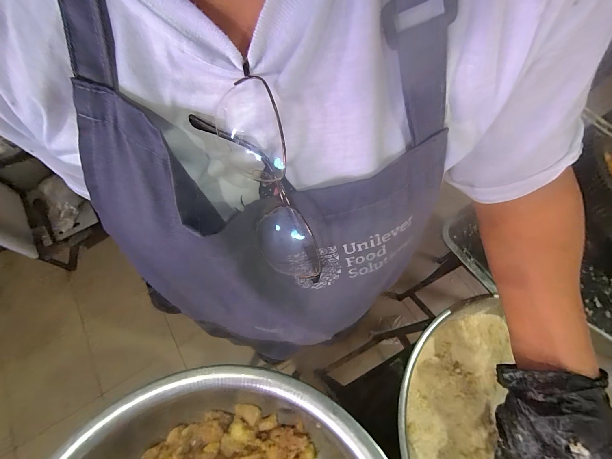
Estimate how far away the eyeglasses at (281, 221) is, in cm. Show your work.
Opposite edges: (222, 96), (321, 273)
Actual size ≈ 13.2 cm
Apparent size = √((321 - 222)² + (273 - 96)²) = 203 px
Focal length ≈ 270 px
Distance = focal length · actual size / apparent size = 270 · 13.2 / 203 = 17.6 cm
